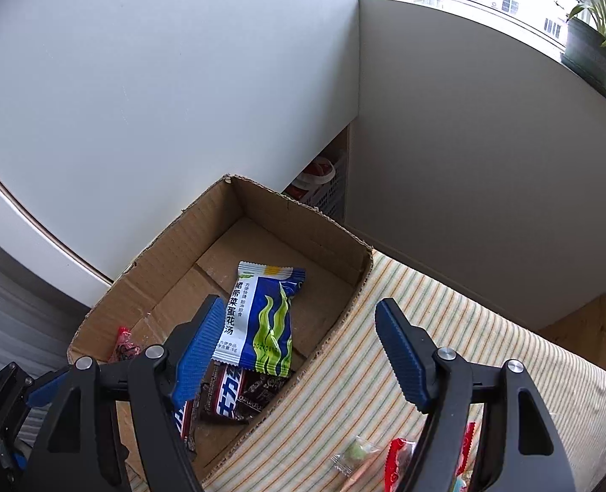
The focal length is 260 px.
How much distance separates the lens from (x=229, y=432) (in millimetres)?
175

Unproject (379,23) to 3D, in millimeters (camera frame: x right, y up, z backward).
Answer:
(157, 440, -363)

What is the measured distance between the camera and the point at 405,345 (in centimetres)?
8.1

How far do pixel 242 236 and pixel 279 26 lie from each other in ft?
0.940

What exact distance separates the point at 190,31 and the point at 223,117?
121 mm

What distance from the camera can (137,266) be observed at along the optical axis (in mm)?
204

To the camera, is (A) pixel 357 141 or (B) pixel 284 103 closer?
(B) pixel 284 103

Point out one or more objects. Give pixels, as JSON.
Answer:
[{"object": "potted plant", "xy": [593, 50]}]

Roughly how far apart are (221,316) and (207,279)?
15.3 cm

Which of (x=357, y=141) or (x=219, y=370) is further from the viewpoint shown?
(x=357, y=141)

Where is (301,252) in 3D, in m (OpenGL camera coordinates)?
(-0.001, -0.006, -0.261)

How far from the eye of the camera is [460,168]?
52.0 cm

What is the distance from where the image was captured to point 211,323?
0.099m

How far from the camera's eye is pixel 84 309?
0.211 meters

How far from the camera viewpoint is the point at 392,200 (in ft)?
2.459

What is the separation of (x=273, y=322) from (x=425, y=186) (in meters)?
0.594

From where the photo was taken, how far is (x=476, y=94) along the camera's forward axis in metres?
0.363

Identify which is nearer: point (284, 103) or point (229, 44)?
point (229, 44)
